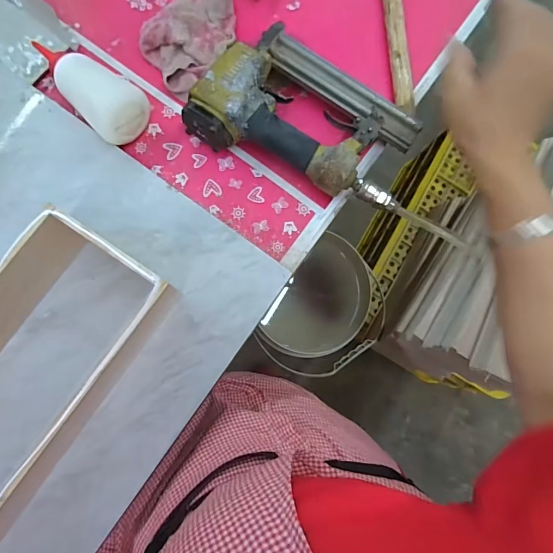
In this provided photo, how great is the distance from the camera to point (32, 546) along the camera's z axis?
1.162 feet

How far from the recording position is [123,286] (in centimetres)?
40.6

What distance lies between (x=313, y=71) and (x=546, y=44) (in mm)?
222

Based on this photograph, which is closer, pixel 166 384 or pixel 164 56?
pixel 166 384

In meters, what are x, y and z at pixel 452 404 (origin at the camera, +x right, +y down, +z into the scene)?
(0.526, 0.386, 1.099)

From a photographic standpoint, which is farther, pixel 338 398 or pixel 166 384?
pixel 338 398

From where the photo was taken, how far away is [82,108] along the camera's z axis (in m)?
0.40

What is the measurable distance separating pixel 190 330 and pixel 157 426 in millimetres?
106

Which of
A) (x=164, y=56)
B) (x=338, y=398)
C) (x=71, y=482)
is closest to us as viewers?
(x=71, y=482)

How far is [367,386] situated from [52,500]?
879 millimetres

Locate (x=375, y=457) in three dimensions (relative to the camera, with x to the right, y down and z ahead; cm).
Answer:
(11.1, 20.4, 41.0)

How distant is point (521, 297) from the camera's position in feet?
1.03

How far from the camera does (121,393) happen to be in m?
0.38

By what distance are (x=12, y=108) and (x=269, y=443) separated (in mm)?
480

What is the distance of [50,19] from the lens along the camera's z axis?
1.471ft

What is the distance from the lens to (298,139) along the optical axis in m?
0.41

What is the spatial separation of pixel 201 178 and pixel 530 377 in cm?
38.0

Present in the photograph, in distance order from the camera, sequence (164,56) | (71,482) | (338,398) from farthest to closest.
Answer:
(338,398) > (164,56) > (71,482)

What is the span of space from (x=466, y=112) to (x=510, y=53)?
0.06m

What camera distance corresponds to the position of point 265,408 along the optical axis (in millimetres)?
446

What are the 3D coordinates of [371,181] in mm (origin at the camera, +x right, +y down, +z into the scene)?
(326, -325, 1283)

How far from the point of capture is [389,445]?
1068mm
